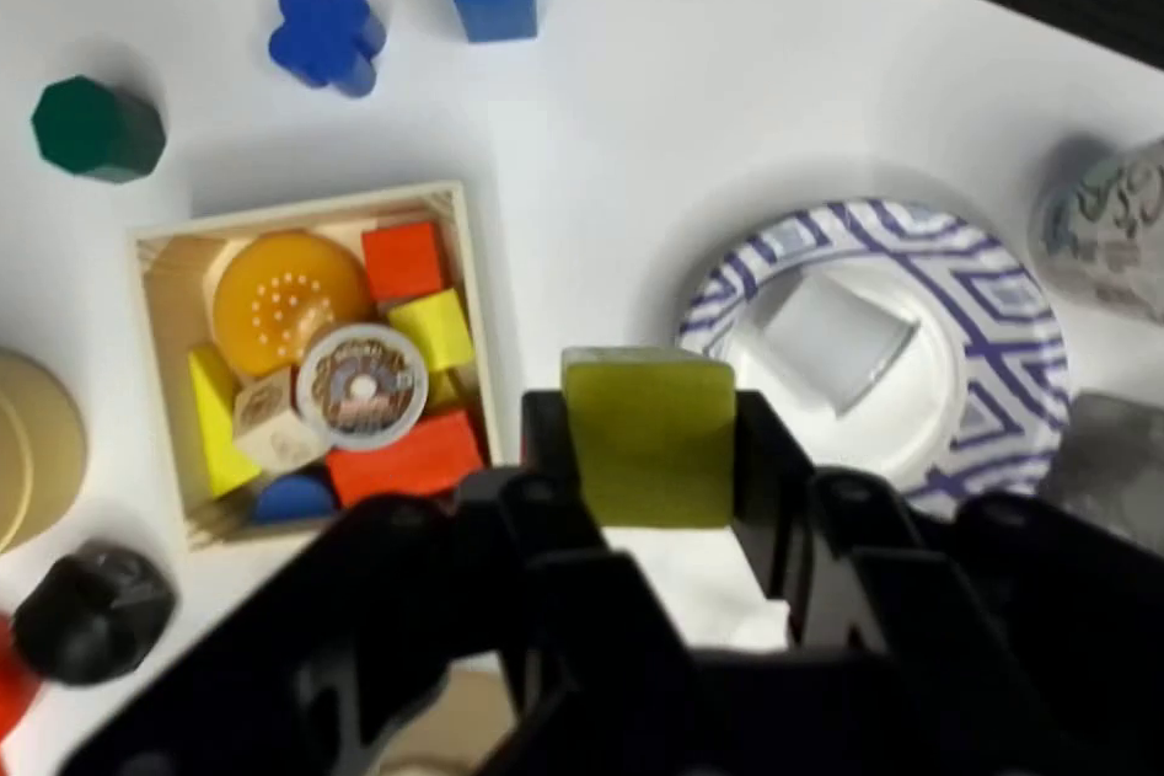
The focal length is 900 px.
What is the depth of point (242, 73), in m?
0.400
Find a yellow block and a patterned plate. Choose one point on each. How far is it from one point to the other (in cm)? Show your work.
Yellow block: pixel (427, 317), depth ≈ 36.6 cm
Patterned plate: pixel (956, 262), depth ≈ 35.8 cm
Gap across the image ≈ 21.2 cm
Depth gap = 36.6 - 35.8 = 0.8 cm
Total distance = √(gap across the image² + depth gap²) = √(21.2² + 0.8²) = 21.2 cm
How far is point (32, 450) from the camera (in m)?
0.374
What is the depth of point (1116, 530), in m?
0.302
